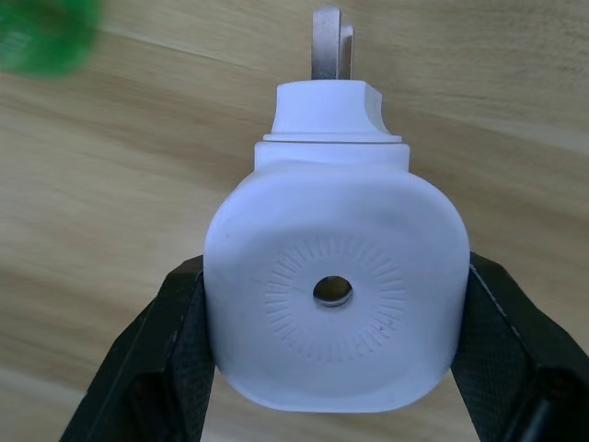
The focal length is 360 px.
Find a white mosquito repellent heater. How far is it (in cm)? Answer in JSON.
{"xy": [336, 252], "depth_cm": 7.5}
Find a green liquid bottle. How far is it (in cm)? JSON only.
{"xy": [48, 36], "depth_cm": 11.0}
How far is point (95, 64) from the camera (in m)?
0.117
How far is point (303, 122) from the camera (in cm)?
7.8
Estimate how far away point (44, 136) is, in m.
0.124
